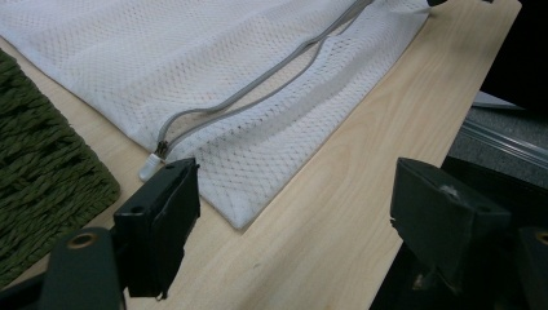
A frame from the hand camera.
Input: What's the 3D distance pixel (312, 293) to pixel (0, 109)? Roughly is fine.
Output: Just about 16 cm.
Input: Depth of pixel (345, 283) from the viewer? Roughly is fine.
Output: 15 cm from the camera.
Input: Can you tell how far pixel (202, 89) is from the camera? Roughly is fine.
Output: Around 25 cm.
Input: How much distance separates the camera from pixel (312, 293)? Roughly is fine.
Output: Looks like 15 cm.
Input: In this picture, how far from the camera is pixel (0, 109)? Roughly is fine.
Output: Close to 11 cm.
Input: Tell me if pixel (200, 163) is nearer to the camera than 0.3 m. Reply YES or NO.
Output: YES
